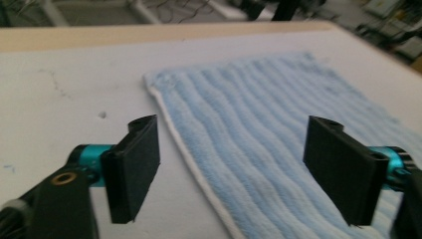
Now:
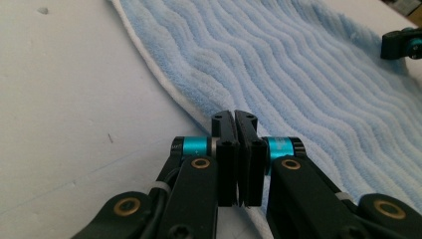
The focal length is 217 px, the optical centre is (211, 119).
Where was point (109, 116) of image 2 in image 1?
[157, 222]
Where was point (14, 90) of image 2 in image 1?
hidden
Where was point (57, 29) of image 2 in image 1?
[111, 132]
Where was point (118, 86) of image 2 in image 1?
[163, 188]
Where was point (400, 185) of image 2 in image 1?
out of view
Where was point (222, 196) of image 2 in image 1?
on the gripper
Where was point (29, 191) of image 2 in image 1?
out of view
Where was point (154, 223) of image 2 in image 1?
on the gripper
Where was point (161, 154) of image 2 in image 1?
out of view
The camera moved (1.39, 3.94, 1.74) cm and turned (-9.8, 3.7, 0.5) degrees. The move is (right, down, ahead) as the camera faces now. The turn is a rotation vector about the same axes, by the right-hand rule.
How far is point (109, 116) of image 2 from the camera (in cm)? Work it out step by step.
Match in image 1: (157, 222)
Lens distortion: small
Corrected for the turn = (157, 222) rotated by (9.8, -3.7, -0.5) degrees = (146, 181)
Shift in y = 181 - 116 = 65 px
Pixels from centre = 181 - 119 = 62 px
Depth = (focal length * move down - pixels from centre * move ahead) / shift = (217 * 3.94 - 62 * 1.74) / 65 = (854.98 - 107.88) / 65 = 747.1 / 65 = 11.5 cm
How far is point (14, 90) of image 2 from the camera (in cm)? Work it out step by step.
Match in image 1: hidden, so can't triangulate
Estimated depth ~ 10.4 cm
